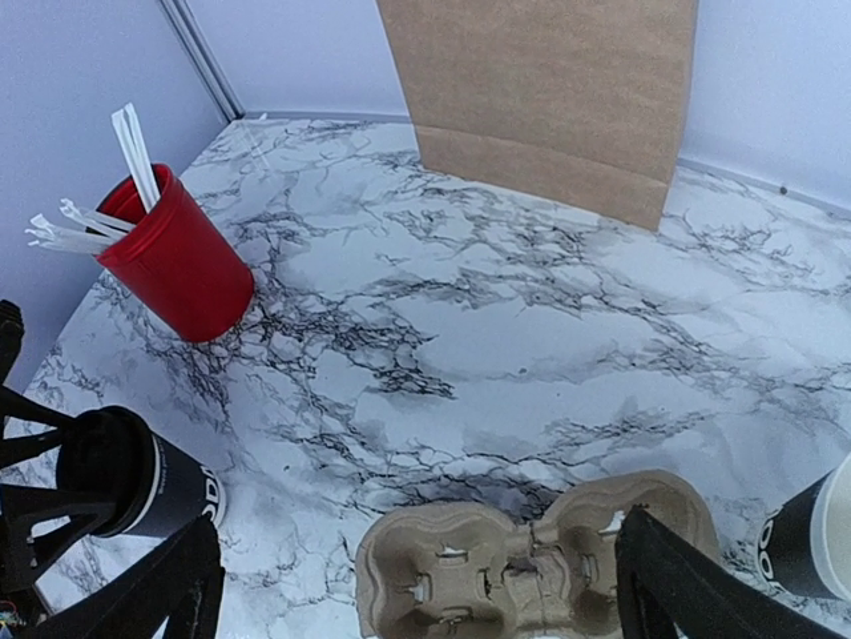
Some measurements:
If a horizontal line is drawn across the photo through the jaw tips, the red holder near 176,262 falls above it.
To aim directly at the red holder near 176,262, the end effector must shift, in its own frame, down.
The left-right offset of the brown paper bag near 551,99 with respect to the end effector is 11.0 centimeters to the right.
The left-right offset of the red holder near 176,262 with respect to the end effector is 20.5 centimeters to the left.
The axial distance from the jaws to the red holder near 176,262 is 28.2 centimeters.
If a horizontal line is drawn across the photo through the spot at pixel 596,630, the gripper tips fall above it.
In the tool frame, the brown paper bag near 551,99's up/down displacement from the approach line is 9.9 centimeters up.
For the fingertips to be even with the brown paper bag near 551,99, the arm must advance 31.1 centimeters.
